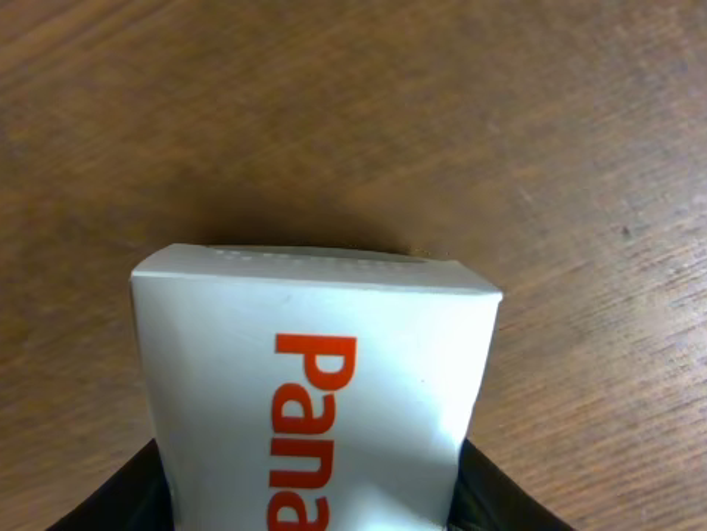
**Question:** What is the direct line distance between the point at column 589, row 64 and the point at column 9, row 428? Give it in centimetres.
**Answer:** about 14.2 centimetres

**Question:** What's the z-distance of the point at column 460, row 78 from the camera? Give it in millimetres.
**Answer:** about 90 millimetres

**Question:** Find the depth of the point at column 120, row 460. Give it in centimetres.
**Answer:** about 10.4 centimetres

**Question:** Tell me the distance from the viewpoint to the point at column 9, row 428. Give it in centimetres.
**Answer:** about 10.1 centimetres

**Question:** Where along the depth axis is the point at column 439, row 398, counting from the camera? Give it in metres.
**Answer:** about 0.068 metres

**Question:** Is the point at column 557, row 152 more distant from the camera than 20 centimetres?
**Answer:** nope

